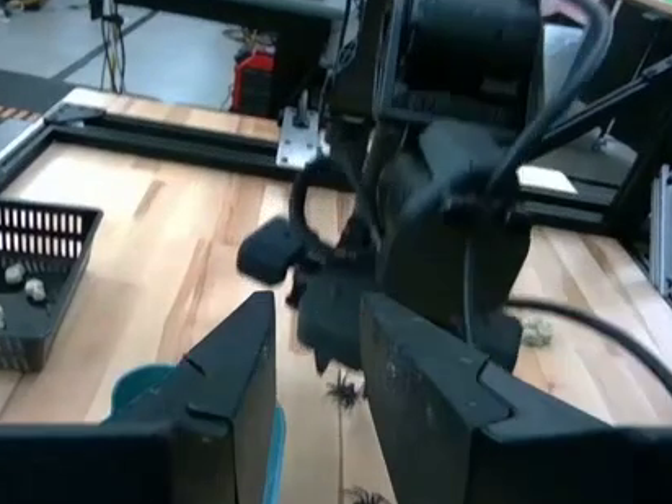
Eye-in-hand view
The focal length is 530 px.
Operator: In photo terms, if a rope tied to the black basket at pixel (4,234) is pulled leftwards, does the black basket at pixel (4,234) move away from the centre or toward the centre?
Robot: away from the centre
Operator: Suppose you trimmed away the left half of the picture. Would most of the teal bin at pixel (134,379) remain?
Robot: no
